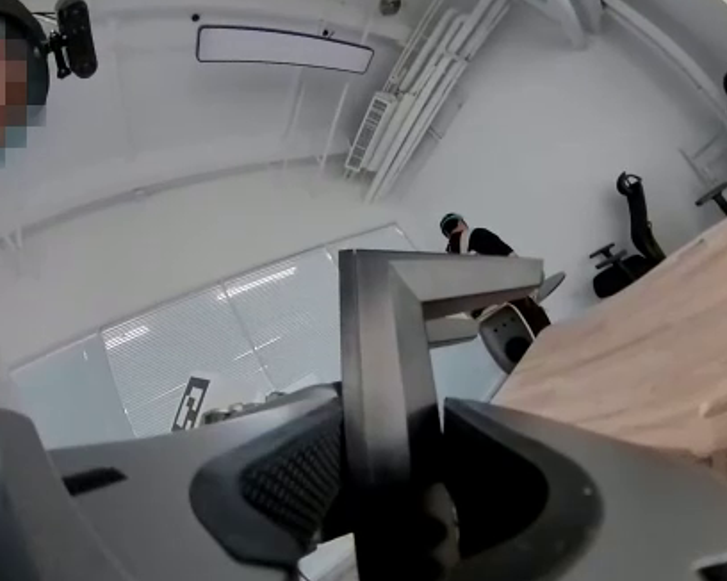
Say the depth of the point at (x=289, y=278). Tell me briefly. I'd estimate 8.4ft.
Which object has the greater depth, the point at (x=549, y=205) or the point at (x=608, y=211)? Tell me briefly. The point at (x=549, y=205) sits farther back.
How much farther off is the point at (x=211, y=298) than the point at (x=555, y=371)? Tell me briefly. Approximately 4.9ft.
